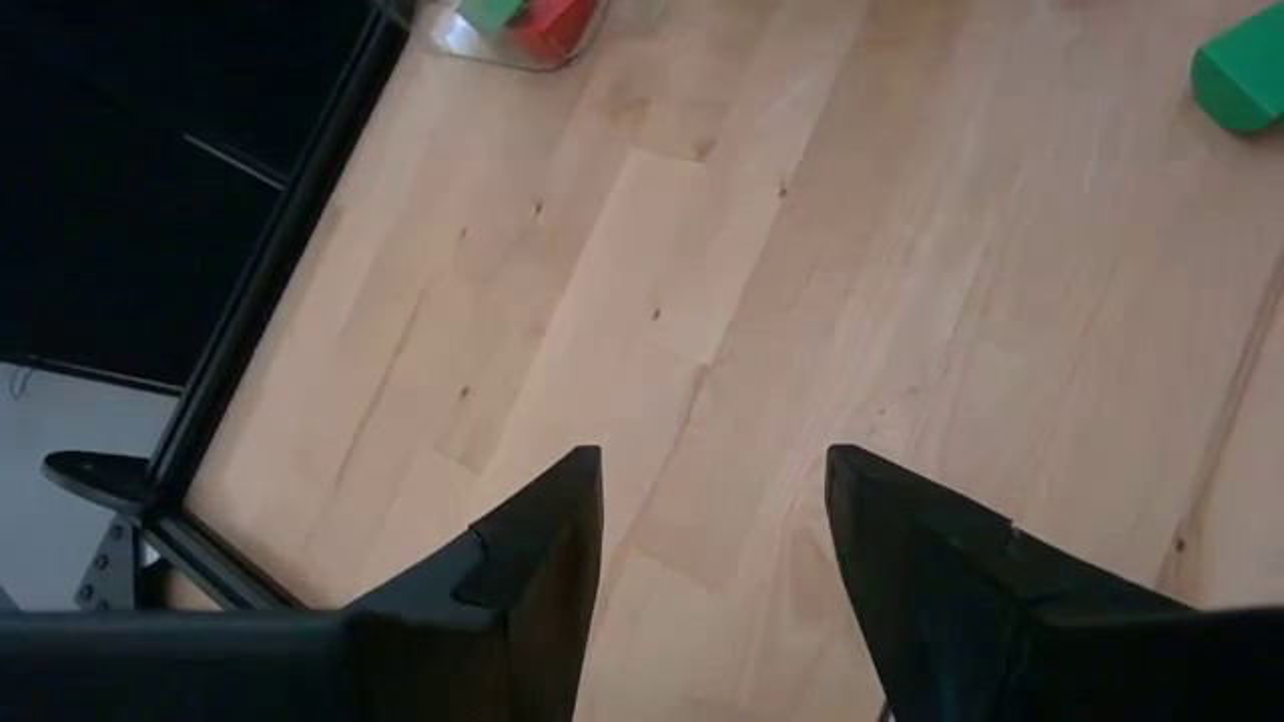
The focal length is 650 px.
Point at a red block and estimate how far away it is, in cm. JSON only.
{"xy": [546, 37], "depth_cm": 37.4}
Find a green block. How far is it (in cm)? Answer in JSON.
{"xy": [1236, 69], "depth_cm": 24.0}
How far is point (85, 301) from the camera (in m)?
1.198
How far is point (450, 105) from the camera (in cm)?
41.3
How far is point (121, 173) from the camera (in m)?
1.137
